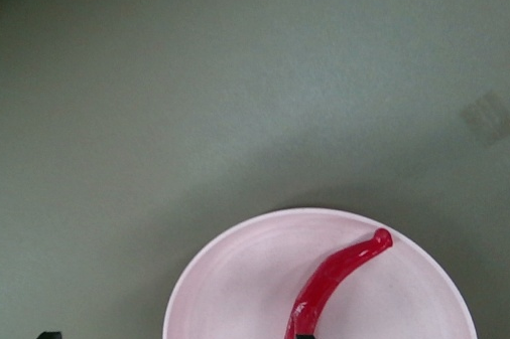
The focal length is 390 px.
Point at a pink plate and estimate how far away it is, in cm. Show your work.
Pixel: (395, 331)
Opposite edges: (163, 331), (462, 302)
Size in pixels = √((462 - 163)² + (331 - 302)²) = 300 px
Real size ≈ 18.9 cm
Depth = focal length · real size / size in pixels = 390 · 18.9 / 300 = 24.6 cm
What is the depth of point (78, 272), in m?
0.309
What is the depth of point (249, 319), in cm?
27.6
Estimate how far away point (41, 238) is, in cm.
31.3
